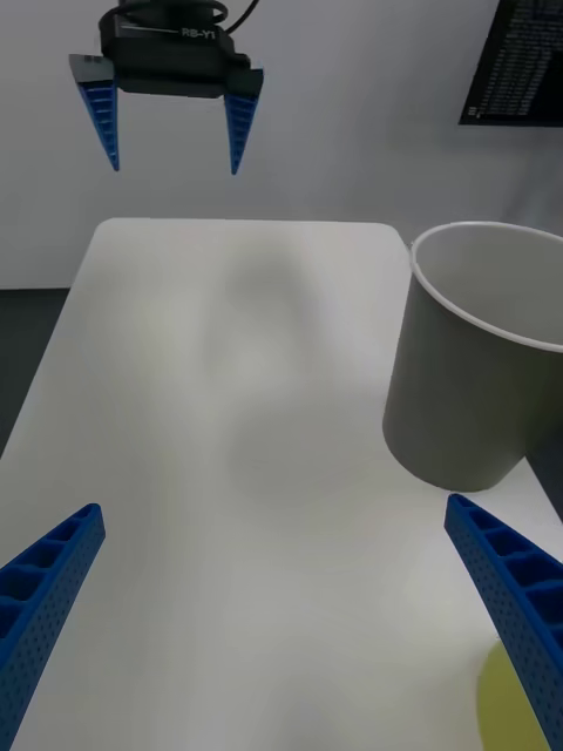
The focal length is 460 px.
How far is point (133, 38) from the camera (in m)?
0.395
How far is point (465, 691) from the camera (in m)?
0.371
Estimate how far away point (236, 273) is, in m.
0.798
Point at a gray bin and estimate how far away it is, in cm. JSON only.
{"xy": [480, 358], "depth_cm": 36.8}
